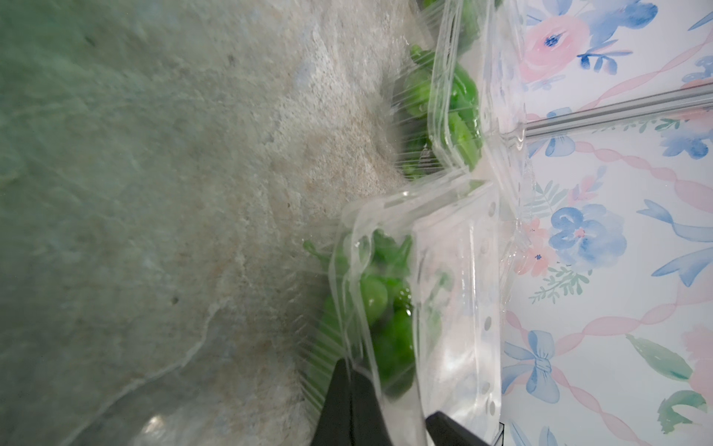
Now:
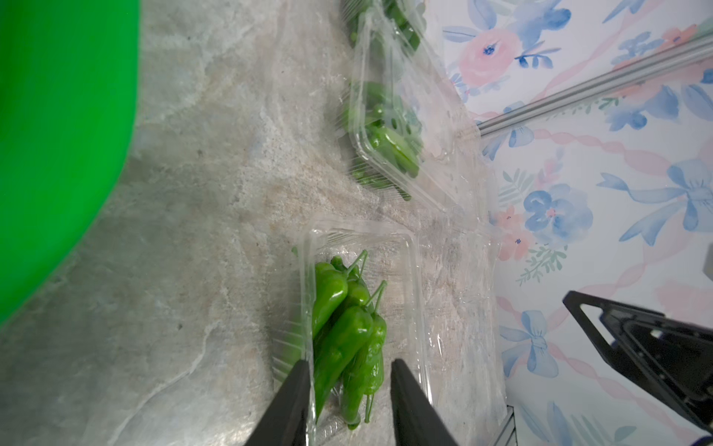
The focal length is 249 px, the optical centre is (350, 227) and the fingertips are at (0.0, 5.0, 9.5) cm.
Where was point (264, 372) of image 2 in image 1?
[276, 372]
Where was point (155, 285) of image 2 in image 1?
[146, 236]
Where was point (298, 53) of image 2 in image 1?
out of view
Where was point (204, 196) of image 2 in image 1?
[230, 122]
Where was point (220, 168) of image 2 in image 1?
[255, 90]
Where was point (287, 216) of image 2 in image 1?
[327, 177]
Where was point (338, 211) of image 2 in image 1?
[382, 185]
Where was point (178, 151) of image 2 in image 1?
[201, 47]
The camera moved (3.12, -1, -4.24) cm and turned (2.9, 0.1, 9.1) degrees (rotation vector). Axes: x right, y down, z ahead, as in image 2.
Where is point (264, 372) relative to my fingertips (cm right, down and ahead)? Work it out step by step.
In image 1: (276, 372)
Lens distortion: small
Without the rotation = (276, 372) rotated by (-2.9, -0.1, -9.1) degrees = (299, 400)
Disparity in x = 299 - 264 = 35 px
Pixels from centre = 299 - 350 = -51 px
Depth = (focal length * move right - pixels from centre * move ahead) / disparity = (249 * 3.12 - (-51) * (-4.24)) / 35 = (776.88 - 216.24) / 35 = 560.64 / 35 = 16.0 cm
Right of the camera ≈ -5.6 cm
Down from the camera ≈ 8.7 cm
Offset = (right, down, depth) - fingertips = (-5.6, 8.7, 16.0) - (0.0, 5.0, 9.5) = (-5.6, 3.7, 6.5) cm
Between the fingers? no
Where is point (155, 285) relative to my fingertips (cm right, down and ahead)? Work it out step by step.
In image 1: (146, 236)
Lens distortion: small
Without the rotation = (146, 236) rotated by (-2.9, -0.1, -9.1) degrees = (149, 281)
Disparity in x = 149 - 155 = -6 px, too small to triangulate
Estimated depth ≈ 12.6 cm
Right of the camera = (x - centre x) * depth / focal length = (155 - 350) * 12.6 / 249 = -9.9 cm
Down from the camera = (y - centre y) * depth / focal length = (285 - 227) * 12.6 / 249 = 2.9 cm
Offset = (right, down, depth) - fingertips = (-9.9, 2.9, 12.6) - (0.0, 5.0, 9.5) = (-9.9, -2.1, 3.1) cm
Between the fingers? no
